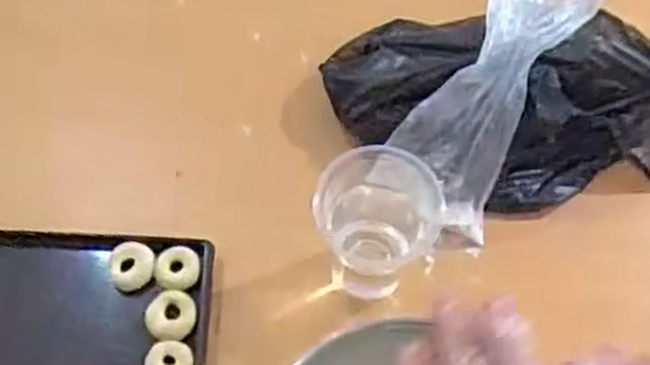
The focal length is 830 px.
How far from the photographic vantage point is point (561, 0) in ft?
2.018

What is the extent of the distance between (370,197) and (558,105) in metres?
0.180

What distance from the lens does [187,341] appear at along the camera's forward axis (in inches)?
25.80

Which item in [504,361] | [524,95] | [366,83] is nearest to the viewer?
[504,361]

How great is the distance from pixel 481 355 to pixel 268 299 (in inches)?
16.33

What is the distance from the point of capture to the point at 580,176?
2.313 feet

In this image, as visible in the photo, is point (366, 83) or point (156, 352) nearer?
point (156, 352)

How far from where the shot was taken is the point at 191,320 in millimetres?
661

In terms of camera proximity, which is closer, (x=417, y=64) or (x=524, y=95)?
(x=524, y=95)

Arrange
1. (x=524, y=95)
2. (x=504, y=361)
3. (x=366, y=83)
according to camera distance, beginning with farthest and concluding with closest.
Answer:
1. (x=366, y=83)
2. (x=524, y=95)
3. (x=504, y=361)

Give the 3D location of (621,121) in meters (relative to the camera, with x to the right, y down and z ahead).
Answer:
(0.247, -0.050, 0.689)

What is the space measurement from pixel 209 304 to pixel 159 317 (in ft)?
0.137

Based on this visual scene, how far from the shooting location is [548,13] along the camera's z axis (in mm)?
613

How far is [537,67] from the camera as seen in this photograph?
634 mm

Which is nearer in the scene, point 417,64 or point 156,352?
point 156,352

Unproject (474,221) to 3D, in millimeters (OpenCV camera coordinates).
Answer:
(124, 33, 685)

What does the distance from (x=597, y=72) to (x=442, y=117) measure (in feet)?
0.417

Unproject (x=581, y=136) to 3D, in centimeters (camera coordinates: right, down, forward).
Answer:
(21.0, -3.8, 67.8)

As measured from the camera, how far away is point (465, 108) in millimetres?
643

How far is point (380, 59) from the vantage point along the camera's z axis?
724mm

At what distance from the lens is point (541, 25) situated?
61.1 cm

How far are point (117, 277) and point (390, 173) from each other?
241 mm

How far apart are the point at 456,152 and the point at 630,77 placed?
153 mm
